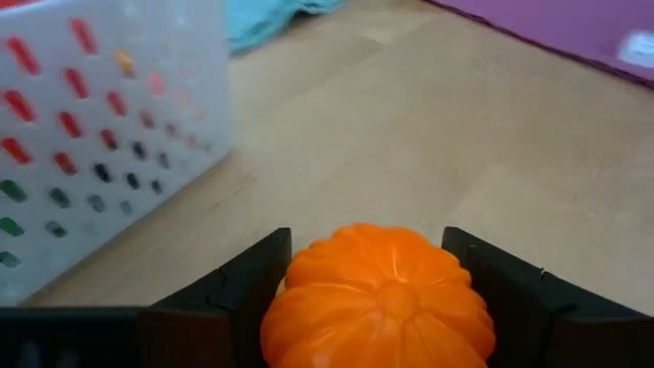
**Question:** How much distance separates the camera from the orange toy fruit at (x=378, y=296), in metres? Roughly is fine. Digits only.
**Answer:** 0.06

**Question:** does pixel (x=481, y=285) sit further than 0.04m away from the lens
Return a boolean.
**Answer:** true

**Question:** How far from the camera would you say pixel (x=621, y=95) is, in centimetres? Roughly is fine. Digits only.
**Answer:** 19

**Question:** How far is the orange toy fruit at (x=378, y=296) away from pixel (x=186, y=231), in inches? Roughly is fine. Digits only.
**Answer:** 3

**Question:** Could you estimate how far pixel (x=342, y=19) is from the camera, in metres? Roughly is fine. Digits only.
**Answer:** 0.23

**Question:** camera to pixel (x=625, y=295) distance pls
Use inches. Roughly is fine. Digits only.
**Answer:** 4

